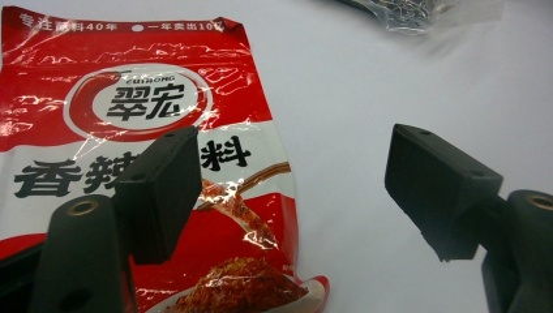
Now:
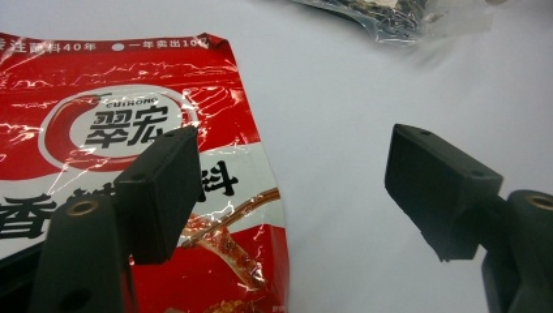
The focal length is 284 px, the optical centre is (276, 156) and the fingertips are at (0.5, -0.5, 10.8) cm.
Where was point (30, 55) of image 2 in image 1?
[56, 33]
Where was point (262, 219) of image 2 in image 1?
[274, 189]
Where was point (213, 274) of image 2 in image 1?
[226, 232]
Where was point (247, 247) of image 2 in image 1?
[259, 212]
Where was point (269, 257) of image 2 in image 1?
[280, 222]
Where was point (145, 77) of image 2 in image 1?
[162, 57]
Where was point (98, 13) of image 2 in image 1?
out of view
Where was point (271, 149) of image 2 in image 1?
[283, 127]
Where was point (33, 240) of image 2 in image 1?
[61, 198]
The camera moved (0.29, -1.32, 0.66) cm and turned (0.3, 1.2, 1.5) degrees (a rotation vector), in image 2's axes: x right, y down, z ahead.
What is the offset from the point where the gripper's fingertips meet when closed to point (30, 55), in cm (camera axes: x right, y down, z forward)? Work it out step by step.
Match in image 1: (56, 33)
Lens distortion: small
Without the rotation = (56, 33) rotated by (-0.3, -1.2, -1.5) degrees = (44, 39)
Shift in y = 39 - 55 = -16 px
Pixels from centre = 39 - 156 = -117 px
Depth = (focal length * move down - pixels from centre * move ahead) / shift = (284 * (-1.32) - (-117) * 0.66) / (-16) = (-374.88 - (-77.22)) / (-16) = -297.66 / (-16) = 18.6 cm
Right of the camera: about -16.3 cm
Down from the camera: about -6.7 cm
From the fingertips = (right, down, depth) - fingertips = (-16.3, -6.7, 18.6) - (0.5, -0.5, 10.8) = (-16.8, -6.2, 7.8) cm
Between the fingers? no
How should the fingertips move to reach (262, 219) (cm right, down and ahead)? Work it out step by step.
Match in image 1: (274, 189)
Lens distortion: small
Without the rotation = (274, 189) rotated by (-0.3, -1.2, -1.5) degrees = (269, 191)
Shift in y = 191 - 219 = -28 px
Pixels from centre = 191 - 156 = 35 px
Depth = (focal length * move down - pixels from centre * move ahead) / shift = (284 * (-1.32) - 35 * 0.66) / (-28) = (-374.88 - 23.1) / (-28) = -397.98 / (-28) = 14.2 cm
Right of the camera = (x - centre x) * depth / focal length = (262 - 276) * 14.2 / 284 = -0.7 cm
Down from the camera = (y - centre y) * depth / focal length = (219 - 156) * 14.2 / 284 = 3.1 cm
From the fingertips = (right, down, depth) - fingertips = (-0.7, 3.1, 14.2) - (0.5, -0.5, 10.8) = (-1.2, 3.6, 3.4) cm
Between the fingers? no
